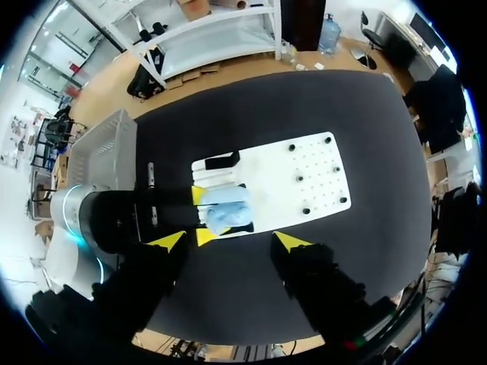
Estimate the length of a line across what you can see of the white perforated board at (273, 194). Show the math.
True span ≈ 15.9 cm
Edges: (261, 145), (282, 228)
Span in the image = √((282 − 261)² + (228 − 145)²) = 86 px
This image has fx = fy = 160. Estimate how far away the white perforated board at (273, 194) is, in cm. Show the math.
Distance from the camera = focal length × true span ÷ span in the image = 160 × 15.9 ÷ 86 = 29.6 cm
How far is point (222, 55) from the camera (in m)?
1.104
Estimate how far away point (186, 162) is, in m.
0.330
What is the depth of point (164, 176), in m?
0.335
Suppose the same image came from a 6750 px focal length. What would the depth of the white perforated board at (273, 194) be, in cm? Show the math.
Distance from the camera = focal length × true span ÷ span in the image = 6750 × 15.9 ÷ 86 = 1248.0 cm
